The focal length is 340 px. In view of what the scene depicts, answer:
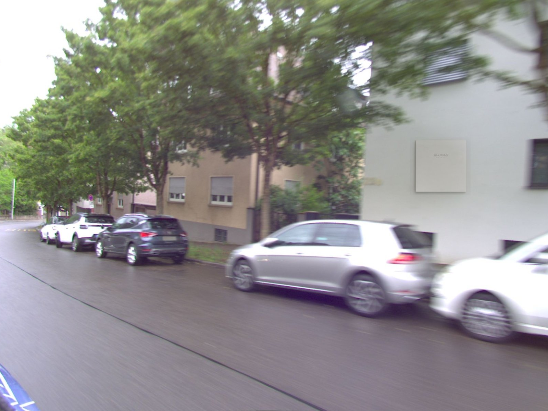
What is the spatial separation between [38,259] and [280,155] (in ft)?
28.6

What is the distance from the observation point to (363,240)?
209 inches

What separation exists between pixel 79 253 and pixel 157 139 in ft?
17.7

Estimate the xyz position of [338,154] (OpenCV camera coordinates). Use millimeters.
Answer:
(3441, -2640, 18358)

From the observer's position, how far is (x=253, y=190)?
1642 centimetres

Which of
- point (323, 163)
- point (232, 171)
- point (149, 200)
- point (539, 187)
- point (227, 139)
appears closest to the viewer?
point (539, 187)

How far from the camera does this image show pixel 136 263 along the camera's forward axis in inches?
393

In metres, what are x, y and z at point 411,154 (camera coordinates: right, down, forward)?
(4.34, -1.56, 10.81)

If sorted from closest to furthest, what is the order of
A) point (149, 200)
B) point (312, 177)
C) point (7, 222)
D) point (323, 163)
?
point (323, 163) → point (312, 177) → point (149, 200) → point (7, 222)

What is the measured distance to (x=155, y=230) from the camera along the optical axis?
10.1m

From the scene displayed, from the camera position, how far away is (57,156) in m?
19.6

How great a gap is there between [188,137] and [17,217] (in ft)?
261

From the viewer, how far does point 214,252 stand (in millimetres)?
13549

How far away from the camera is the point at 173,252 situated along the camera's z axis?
1033 centimetres

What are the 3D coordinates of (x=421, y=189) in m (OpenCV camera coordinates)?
(4.54, -0.47, 10.58)

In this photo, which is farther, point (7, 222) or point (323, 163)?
point (7, 222)

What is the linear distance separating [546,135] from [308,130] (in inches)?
235

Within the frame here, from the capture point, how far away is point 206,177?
1884 centimetres

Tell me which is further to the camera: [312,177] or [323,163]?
[312,177]

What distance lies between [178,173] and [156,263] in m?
10.8

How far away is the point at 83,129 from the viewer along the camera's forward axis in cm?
1693

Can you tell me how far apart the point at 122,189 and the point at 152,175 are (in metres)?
6.58

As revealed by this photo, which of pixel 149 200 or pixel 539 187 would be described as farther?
pixel 149 200
